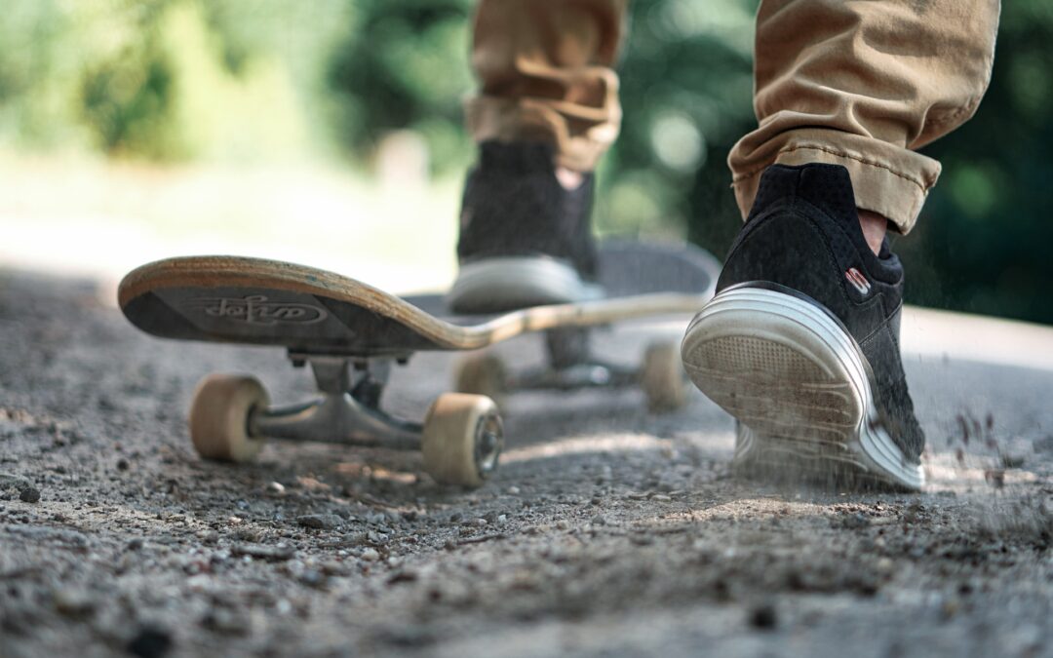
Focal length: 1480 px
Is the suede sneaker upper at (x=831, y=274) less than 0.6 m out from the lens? Nope.
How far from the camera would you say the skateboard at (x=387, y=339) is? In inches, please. 39.8 in.
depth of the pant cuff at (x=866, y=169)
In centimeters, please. 88.2 cm.
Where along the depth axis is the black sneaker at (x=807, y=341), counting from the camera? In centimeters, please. 84.0 cm.
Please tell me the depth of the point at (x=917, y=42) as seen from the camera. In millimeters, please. 890 mm.
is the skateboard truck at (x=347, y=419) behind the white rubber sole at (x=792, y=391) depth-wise Yep.
